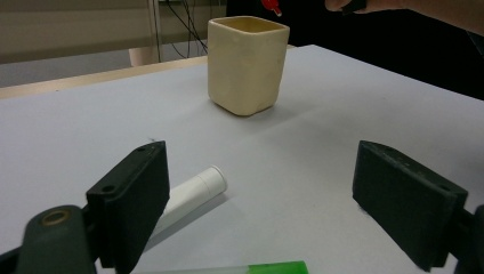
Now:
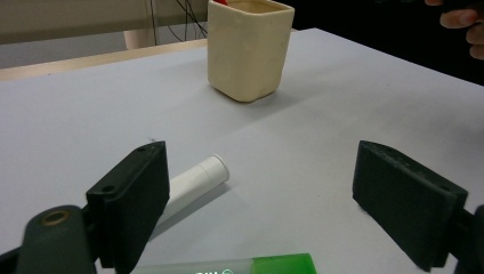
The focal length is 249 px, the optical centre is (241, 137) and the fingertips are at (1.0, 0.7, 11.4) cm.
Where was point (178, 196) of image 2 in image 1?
[177, 206]
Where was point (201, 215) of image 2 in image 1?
[199, 224]
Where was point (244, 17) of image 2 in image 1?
[242, 36]
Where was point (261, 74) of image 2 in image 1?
[259, 89]
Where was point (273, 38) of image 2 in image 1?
[269, 55]
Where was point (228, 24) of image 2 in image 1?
[227, 43]
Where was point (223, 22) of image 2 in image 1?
[221, 40]
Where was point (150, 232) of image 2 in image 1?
[149, 233]
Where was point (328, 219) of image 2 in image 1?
[323, 228]
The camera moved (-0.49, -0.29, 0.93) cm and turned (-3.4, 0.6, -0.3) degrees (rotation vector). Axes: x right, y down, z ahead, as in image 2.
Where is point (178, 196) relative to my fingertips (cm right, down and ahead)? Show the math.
Same point in image 1: (177, 206)
Lens distortion: small
With the camera's turn undone = (177, 206) rotated by (3.4, -0.6, 0.3) degrees = (175, 190)
Parallax in y = 190 − 196 = -6 px, too small to triangulate
Depth by eye ≈ 18.4 cm
Right of the camera = (x − centre x) × depth ÷ focal length = (178 − 241) × 18.4 ÷ 249 = -4.7 cm
Down from the camera = (y − centre y) × depth ÷ focal length = (196 − 137) × 18.4 ÷ 249 = 4.4 cm
From the fingertips = (right, down, depth) − fingertips = (-4.7, 4.4, 18.4) − (1.0, 0.7, 11.4) = (-5.7, 3.7, 7.0) cm
Would the fingertips close on that exact spot? no
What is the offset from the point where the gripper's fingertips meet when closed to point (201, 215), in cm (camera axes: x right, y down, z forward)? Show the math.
Same point in image 1: (199, 224)
Lens distortion: small
With the camera's turn undone = (199, 224) rotated by (3.4, -0.6, 0.3) degrees = (197, 208)
Parallax in y = 208 − 215 = -7 px, too small to triangulate
Depth by eye ≈ 19.5 cm
Right of the camera = (x − centre x) × depth ÷ focal length = (201 − 241) × 19.5 ÷ 249 = -3.1 cm
Down from the camera = (y − centre y) × depth ÷ focal length = (215 − 137) × 19.5 ÷ 249 = 6.1 cm
From the fingertips = (right, down, depth) − fingertips = (-3.1, 6.1, 19.5) − (1.0, 0.7, 11.4) = (-4.1, 5.4, 8.1) cm
Would the fingertips close on that exact spot? no
